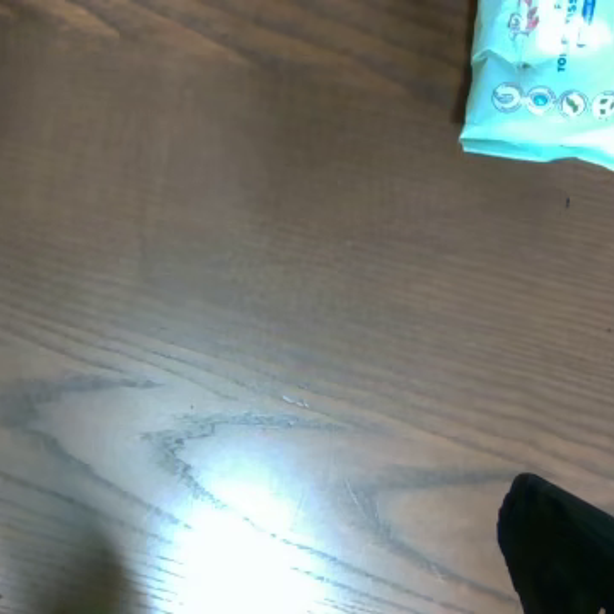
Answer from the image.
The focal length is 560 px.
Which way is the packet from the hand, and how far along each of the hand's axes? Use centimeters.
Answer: 15.1cm to the right, 6.9cm up, 21.4cm forward
